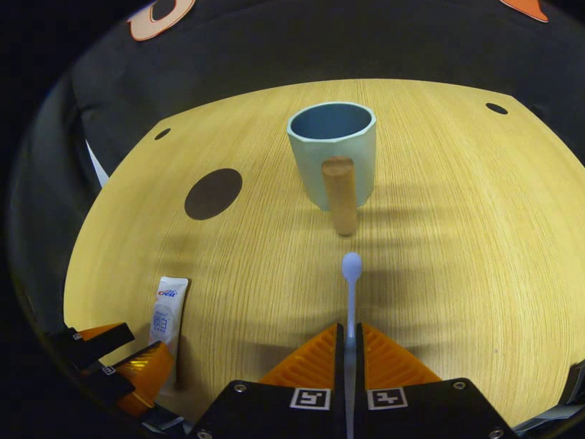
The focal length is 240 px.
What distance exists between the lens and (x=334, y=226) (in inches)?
8.13

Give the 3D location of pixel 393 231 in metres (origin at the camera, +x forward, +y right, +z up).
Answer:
(0.204, 0.096, -0.012)

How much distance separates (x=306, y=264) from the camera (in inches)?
8.23

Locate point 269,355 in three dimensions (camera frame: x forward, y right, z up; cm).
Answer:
(16.8, -2.8, -13.2)

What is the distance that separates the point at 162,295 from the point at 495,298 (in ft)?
1.112

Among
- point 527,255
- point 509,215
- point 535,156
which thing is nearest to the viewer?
point 527,255

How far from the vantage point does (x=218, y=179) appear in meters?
0.315

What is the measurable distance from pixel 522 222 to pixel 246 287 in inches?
12.34

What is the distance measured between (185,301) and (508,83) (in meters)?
0.817

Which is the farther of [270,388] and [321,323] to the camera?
[321,323]

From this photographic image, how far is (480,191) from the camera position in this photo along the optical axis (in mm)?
200

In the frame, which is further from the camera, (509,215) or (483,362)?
(509,215)

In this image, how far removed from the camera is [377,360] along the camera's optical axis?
0.292 feet

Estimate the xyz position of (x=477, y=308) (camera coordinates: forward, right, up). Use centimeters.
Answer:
(13.7, 15.5, -9.0)

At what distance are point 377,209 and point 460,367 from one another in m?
0.193

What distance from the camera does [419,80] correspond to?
39.9 centimetres

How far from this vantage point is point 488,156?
225 millimetres

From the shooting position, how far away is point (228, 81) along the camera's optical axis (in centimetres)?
49.5

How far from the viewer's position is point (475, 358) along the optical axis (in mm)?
111

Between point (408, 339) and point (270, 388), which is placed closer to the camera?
point (270, 388)

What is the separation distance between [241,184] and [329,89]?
0.333 m

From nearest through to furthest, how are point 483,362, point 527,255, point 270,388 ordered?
1. point 270,388
2. point 483,362
3. point 527,255

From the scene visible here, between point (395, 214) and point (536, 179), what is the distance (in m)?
0.243
